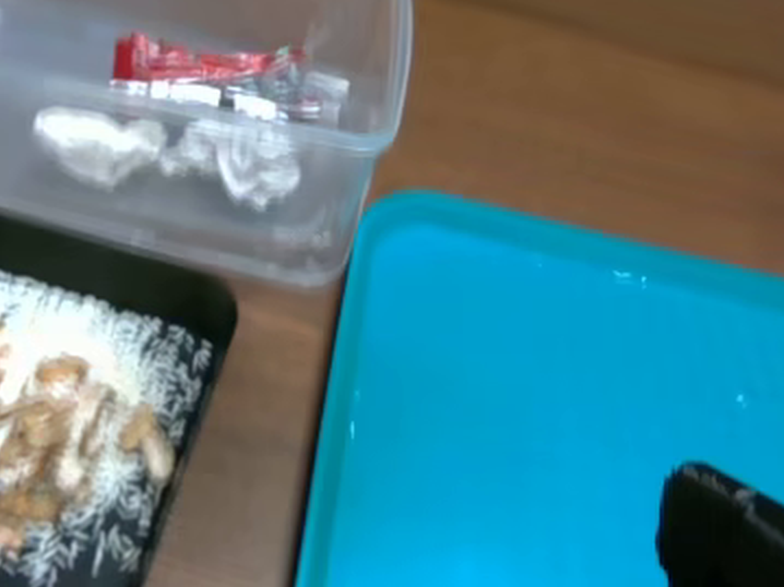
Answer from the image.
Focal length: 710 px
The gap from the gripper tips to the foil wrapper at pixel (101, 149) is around 31.9 cm.
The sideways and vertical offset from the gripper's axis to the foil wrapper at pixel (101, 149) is 12.0 cm to the left and 5.2 cm down.
